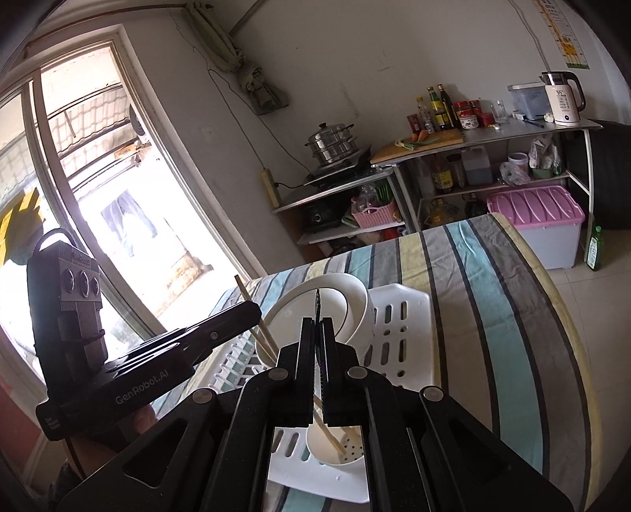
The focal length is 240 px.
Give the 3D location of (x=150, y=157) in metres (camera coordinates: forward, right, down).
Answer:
(2.236, -1.979, -1.296)

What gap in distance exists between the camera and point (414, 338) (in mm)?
264

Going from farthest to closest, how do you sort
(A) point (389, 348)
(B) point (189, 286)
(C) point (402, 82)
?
(B) point (189, 286) > (C) point (402, 82) > (A) point (389, 348)

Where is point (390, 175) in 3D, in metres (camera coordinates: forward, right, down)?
(0.982, 0.336, -0.390)

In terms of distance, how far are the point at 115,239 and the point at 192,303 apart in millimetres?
1310

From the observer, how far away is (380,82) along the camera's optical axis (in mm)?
1063

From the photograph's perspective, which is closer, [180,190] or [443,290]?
[443,290]

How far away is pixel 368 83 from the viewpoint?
1098 millimetres

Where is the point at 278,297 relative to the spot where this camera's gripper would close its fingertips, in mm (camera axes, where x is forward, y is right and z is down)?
(390, -78, 34)

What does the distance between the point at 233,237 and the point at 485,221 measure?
116.5 centimetres

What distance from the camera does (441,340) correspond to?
25.1 centimetres

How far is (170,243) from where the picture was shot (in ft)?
10.44

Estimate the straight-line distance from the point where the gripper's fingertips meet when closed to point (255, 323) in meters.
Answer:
0.05

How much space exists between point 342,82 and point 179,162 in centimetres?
104.0

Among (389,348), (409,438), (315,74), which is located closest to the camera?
(409,438)

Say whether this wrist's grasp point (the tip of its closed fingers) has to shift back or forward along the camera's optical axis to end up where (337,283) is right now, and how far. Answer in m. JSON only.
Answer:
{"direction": "forward", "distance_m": 0.184}

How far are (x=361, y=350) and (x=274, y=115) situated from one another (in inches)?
65.94

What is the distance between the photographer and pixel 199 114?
1.02 metres

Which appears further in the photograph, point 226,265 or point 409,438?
point 226,265

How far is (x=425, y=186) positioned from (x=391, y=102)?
53.5cm

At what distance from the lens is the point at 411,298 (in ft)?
1.02

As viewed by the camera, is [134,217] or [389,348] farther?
[134,217]

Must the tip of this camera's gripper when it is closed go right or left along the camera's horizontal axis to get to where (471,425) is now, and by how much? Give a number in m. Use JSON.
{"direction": "right", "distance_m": 0.044}

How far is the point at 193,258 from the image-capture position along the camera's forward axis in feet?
11.75

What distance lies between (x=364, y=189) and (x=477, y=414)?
1.13 metres

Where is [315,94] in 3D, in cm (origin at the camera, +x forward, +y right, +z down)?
(126.2, 1.3, -107.2)

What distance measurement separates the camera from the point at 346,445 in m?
0.15
